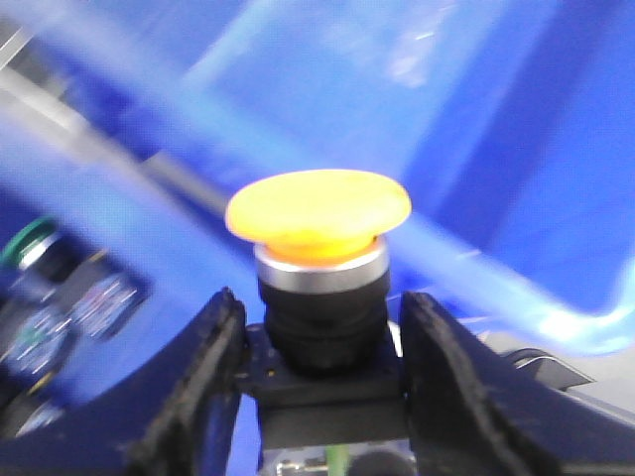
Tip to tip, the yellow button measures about 0.035 m.
